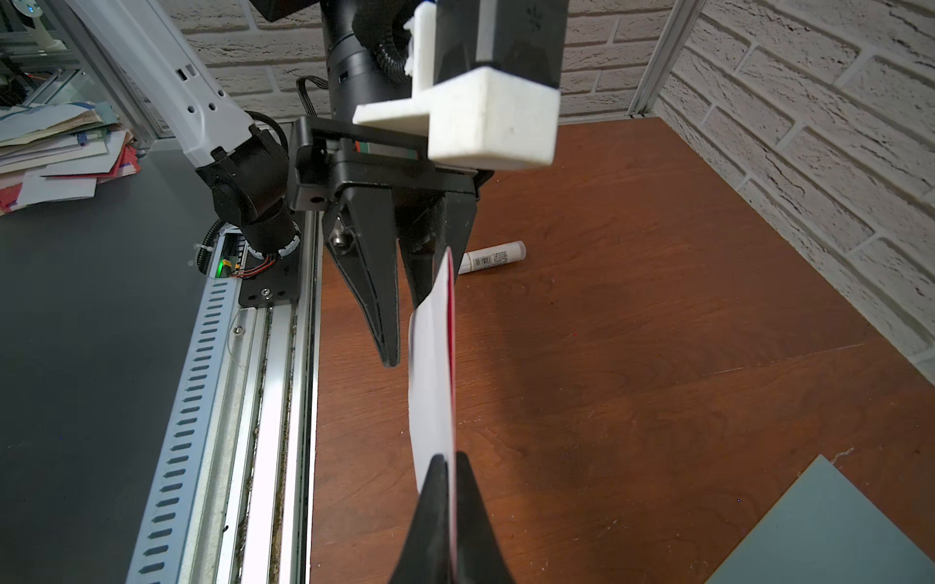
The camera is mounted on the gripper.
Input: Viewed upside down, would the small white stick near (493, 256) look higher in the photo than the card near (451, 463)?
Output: No
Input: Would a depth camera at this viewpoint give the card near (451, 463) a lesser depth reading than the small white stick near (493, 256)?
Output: Yes
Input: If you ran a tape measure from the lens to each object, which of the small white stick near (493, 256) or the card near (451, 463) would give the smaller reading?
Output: The card
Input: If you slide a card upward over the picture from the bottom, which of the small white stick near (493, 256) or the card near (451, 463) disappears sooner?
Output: The card
